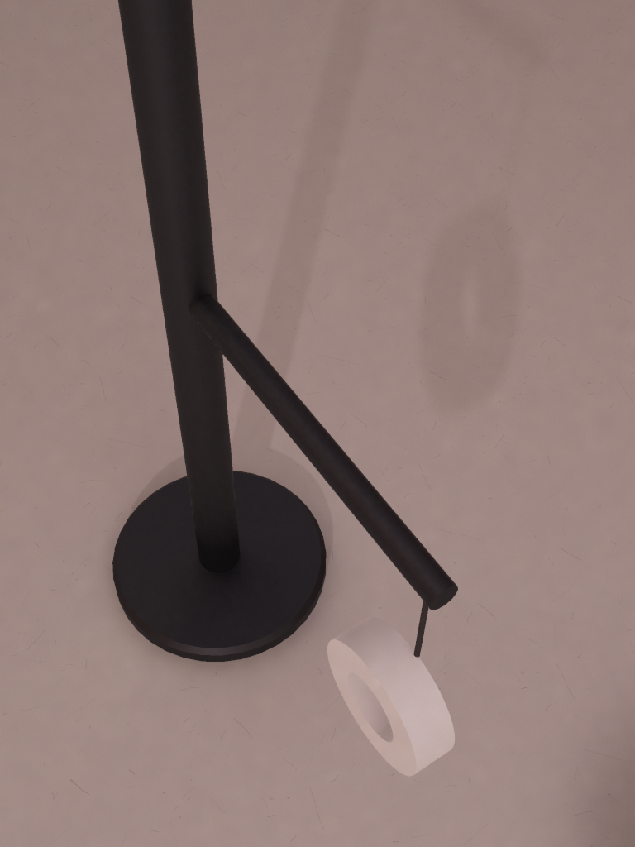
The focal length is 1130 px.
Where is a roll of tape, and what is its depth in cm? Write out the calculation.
Location: (394, 691)
Endpoints: (350, 628), (432, 761)
Apparent size = √((432 − 350)² + (761 − 628)²) = 156 px
Physical size ≈ 6.1 cm
Distance = focal length × physical size ÷ apparent size = 1130 × 6.1 ÷ 156 = 44.2 cm
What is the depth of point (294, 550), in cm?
66.0
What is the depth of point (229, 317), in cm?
46.5
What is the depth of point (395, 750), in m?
0.457
